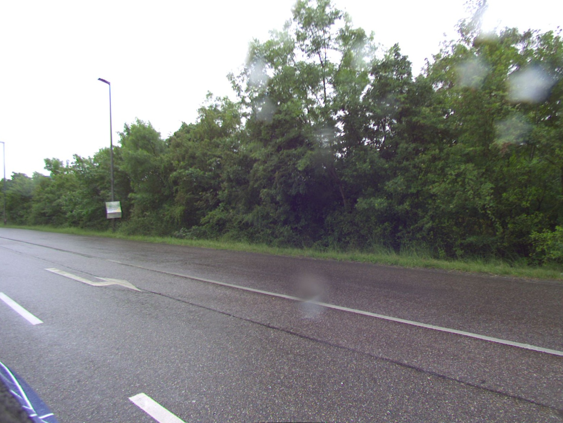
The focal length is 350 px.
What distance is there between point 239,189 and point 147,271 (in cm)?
791

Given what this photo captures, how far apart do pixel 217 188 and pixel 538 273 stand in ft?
48.7

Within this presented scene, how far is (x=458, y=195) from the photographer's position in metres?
9.33

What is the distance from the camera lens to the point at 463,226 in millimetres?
10029

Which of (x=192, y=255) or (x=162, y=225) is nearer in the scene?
(x=192, y=255)

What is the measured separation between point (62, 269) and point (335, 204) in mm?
8858

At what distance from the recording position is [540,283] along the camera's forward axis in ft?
22.9

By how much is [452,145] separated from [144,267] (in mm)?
10115

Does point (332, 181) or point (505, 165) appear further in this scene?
point (332, 181)

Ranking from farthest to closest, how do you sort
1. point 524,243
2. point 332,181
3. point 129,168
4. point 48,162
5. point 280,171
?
point 48,162 > point 129,168 > point 280,171 > point 332,181 > point 524,243

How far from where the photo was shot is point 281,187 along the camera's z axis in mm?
13879

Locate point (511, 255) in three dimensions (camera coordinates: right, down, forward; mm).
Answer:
(6252, 1170, 9292)

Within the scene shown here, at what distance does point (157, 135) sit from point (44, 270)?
14097mm

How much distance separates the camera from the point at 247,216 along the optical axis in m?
15.7

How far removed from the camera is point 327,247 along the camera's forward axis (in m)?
14.8

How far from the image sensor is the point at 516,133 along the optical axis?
7.65 meters

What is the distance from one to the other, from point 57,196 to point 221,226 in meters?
24.5

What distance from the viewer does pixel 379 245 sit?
36.4 ft

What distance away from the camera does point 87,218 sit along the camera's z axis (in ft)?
105

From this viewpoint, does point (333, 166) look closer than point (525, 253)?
No

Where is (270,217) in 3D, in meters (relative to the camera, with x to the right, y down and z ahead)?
(-0.45, 0.25, 15.08)

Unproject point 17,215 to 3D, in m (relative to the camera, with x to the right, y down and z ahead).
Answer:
(-31.00, 0.45, 42.70)

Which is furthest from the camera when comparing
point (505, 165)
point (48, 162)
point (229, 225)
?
point (48, 162)
